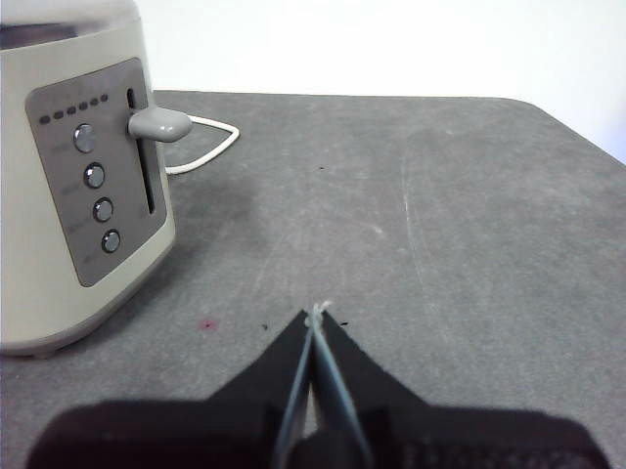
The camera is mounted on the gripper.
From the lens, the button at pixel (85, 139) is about 0.221 m away.
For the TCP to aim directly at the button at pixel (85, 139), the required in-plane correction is 0.117 m left and 0.036 m up.
